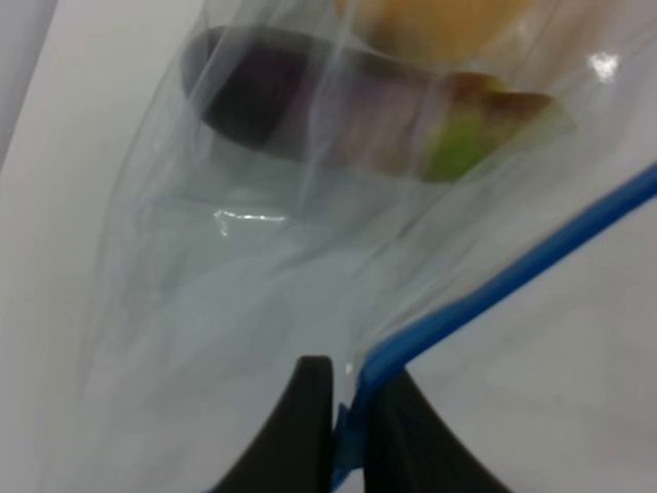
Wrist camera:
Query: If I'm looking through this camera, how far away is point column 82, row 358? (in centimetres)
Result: 25.8
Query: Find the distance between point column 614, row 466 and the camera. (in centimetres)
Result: 16.3
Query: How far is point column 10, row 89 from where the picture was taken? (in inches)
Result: 11.0
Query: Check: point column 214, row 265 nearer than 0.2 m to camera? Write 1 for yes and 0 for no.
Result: 0
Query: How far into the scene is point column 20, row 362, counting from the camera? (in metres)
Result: 0.275
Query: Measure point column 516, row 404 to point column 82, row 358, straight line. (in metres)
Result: 0.175
